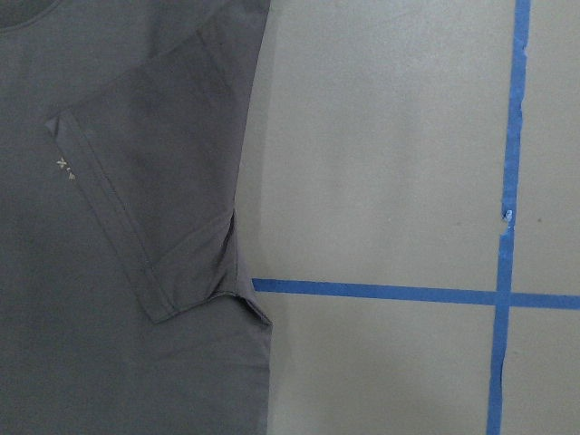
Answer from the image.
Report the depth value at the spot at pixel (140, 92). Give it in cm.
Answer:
I'd estimate 31.3 cm.
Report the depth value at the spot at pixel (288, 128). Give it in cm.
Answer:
I'd estimate 30.5 cm.
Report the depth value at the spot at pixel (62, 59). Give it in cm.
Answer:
I'd estimate 31.8 cm.
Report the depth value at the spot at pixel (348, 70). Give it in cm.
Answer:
I'd estimate 30.0 cm.
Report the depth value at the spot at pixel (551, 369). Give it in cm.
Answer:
I'd estimate 29.5 cm.
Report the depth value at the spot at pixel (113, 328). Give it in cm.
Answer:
I'd estimate 31.9 cm.
